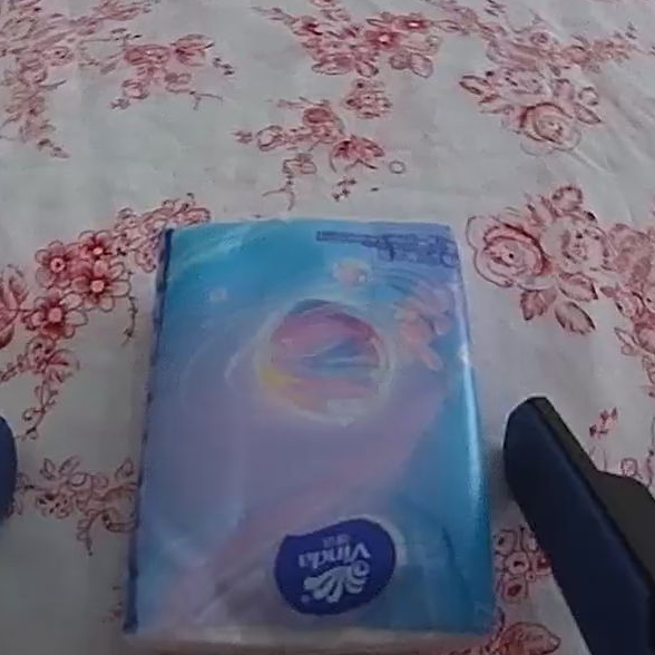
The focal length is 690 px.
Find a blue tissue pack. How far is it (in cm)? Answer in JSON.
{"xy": [314, 514], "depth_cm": 8.9}
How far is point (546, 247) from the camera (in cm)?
14.1
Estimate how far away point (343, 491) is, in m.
0.091
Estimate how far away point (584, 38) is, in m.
0.187
